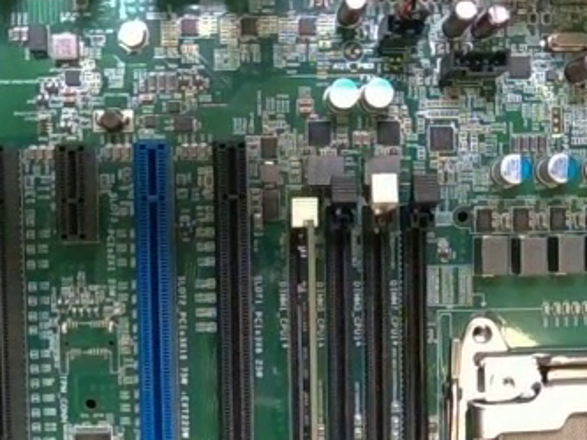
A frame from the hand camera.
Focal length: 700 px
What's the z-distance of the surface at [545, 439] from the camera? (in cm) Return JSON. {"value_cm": 18.9}
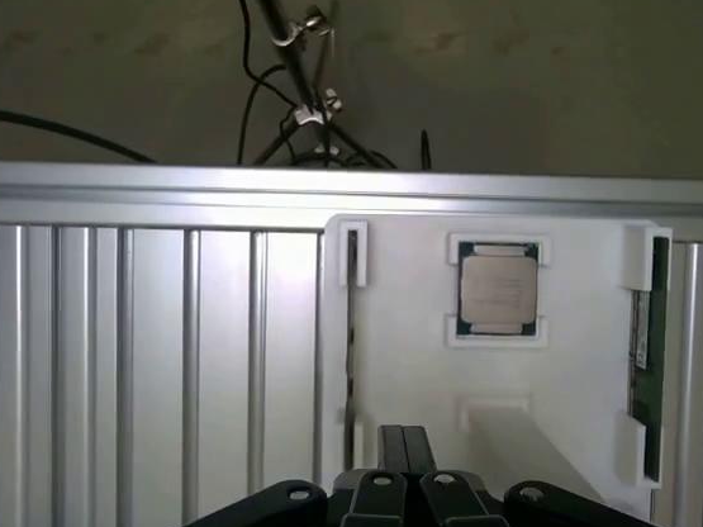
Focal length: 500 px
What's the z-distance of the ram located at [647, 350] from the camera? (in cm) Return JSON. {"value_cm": 27.3}
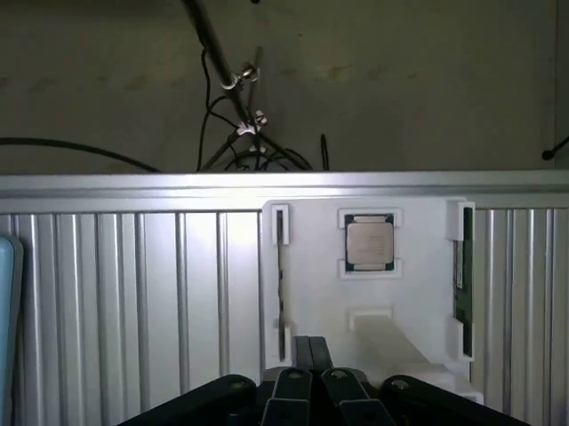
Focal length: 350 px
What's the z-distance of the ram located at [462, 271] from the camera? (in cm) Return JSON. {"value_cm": 31.5}
